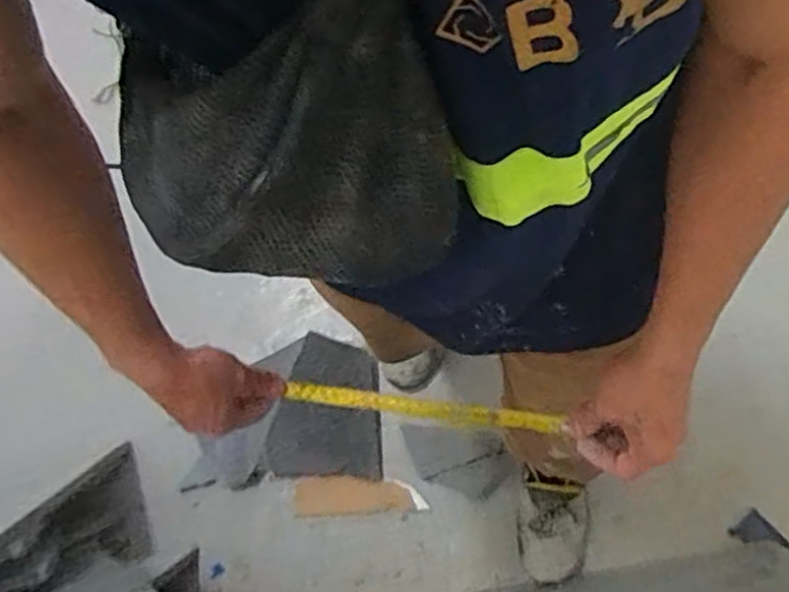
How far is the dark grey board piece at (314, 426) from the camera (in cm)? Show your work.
Edge pixels: (322, 334), (322, 476)
Real size ≈ 25.7 cm
Apparent size = 476 - 334 = 142 px
Focal length ≈ 710 px
Depth = focal length · real size / apparent size = 710 · 25.7 / 142 = 128.5 cm
